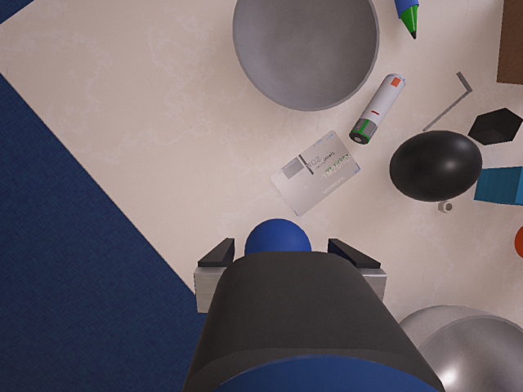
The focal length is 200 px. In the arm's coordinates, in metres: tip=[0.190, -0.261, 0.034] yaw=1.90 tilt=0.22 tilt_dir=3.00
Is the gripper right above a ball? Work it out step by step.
Ball: at (277, 237)
Where the gripper would land: (278, 240)
Error right in the image ≈ 0.000 m
Error up in the image ≈ 0.002 m
Image right, in the arm's axes = (cos(yaw), sin(yaw)) = (cos(1.90), sin(1.90)) = (-0.323, 0.946)
Image up, in the arm's axes = (-sin(yaw), cos(yaw)) = (-0.946, -0.323)
Move = error right × image right + error up × image up = 0.000 × (-0.323, 0.946) + 0.002 × (-0.946, -0.323) = (-0.002, -0.001) m
Goal = tip + move = (0.190, -0.261) + (-0.002, -0.001) = (0.188, -0.262) m
Distance to move = √((-0.002)² + (-0.001)²) = 0.002 m
Lined up (within 0.02 m)? 0.002 < 0.02, so yes
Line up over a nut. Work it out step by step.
Nut: at (447, 205)
Where the gripper would land: (278, 240)
Error right in the image ≈ 0.204 m
Error up in the image ≈ 0.022 m
Image right, in the arm's axes = (cos(yaw), sin(yaw)) = (cos(1.90), sin(1.90)) = (-0.323, 0.946)
Image up, in the arm's axes = (-sin(yaw), cos(yaw)) = (-0.946, -0.323)
Move = error right × image right + error up × image up = 0.204 × (-0.323, 0.946) + 0.022 × (-0.946, -0.323) = (-0.087, 0.186) m
Goal = tip + move = (0.190, -0.261) + (-0.087, 0.186) = (0.103, -0.075) m
Distance to move = √((-0.087)² + 0.186²) = 0.205 m
Already lined up (within 0.02 m)? 0.205 ≥ 0.02, so no
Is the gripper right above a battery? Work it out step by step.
Battery: at (378, 108)
Where the gripper would land: (278, 240)
Error right in the image ≈ 0.103 m
Error up in the image ≈ 0.119 m
Image right, in the arm's axes = (cos(yaw), sin(yaw)) = (cos(1.90), sin(1.90)) = (-0.323, 0.946)
Image up, in the arm's axes = (-sin(yaw), cos(yaw)) = (-0.946, -0.323)
Move = error right × image right + error up × image up = 0.103 × (-0.323, 0.946) + 0.119 × (-0.946, -0.323) = (-0.146, 0.059) m
Goal = tip + move = (0.190, -0.261) + (-0.146, 0.059) = (0.044, -0.202) m
Distance to move = √((-0.146)² + 0.059²) = 0.157 m
Lined up (within 0.02 m)? 0.157 ≥ 0.02, so no
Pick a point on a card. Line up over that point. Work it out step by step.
Card: at (316, 173)
Where the gripper would land: (278, 240)
Error right in the image ≈ 0.050 m
Error up in the image ≈ 0.057 m
Image right, in the arm's axes = (cos(yaw), sin(yaw)) = (cos(1.90), sin(1.90)) = (-0.323, 0.946)
Image up, in the arm's axes = (-sin(yaw), cos(yaw)) = (-0.946, -0.323)
Move = error right × image right + error up × image up = 0.050 × (-0.323, 0.946) + 0.057 × (-0.946, -0.323) = (-0.070, 0.029) m
Goal = tip + move = (0.190, -0.261) + (-0.070, 0.029) = (0.120, -0.232) m
Distance to move = √((-0.070)² + 0.029²) = 0.076 m
Already lined up (within 0.02 m)? 0.076 ≥ 0.02, so no
